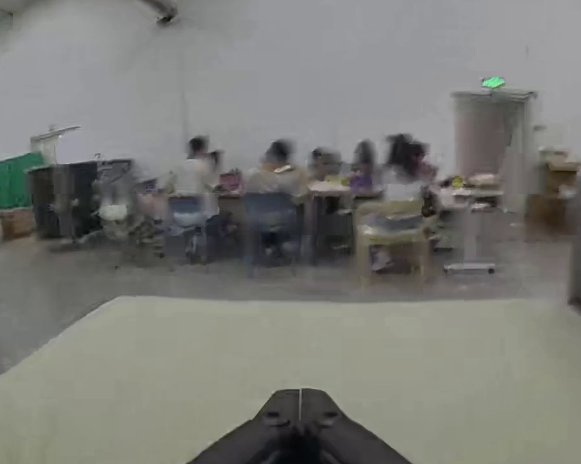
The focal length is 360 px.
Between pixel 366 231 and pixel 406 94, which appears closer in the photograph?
pixel 366 231

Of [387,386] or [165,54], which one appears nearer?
[387,386]

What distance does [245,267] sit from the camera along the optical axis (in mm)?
3626

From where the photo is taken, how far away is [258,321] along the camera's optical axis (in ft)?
4.203

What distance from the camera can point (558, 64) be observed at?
4862 millimetres

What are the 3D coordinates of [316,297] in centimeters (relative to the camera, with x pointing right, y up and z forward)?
(19.7, -50.3, 274.7)

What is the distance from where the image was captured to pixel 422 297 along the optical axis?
2.609 meters

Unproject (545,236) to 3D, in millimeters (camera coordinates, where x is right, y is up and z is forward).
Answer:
(3487, -47, 4204)

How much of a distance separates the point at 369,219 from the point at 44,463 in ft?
9.131

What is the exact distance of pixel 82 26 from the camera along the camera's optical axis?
5.916 m

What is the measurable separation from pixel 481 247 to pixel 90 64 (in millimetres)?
7459

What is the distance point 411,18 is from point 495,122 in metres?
2.322

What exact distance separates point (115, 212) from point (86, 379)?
115.16 inches

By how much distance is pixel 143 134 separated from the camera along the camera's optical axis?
620.8cm

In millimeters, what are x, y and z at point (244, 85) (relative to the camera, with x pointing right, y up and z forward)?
(-787, 2459, 5779)

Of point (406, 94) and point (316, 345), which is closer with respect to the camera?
point (316, 345)

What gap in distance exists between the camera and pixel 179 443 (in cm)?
67.2

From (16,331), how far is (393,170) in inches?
127.14

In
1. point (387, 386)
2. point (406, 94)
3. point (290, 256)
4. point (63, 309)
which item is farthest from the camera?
point (406, 94)

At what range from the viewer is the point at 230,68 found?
5.753 m

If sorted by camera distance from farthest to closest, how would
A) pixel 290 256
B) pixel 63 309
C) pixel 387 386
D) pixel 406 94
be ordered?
pixel 406 94 > pixel 290 256 > pixel 63 309 > pixel 387 386

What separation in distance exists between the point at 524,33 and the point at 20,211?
1015.6 centimetres

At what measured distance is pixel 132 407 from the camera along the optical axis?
78.7 centimetres
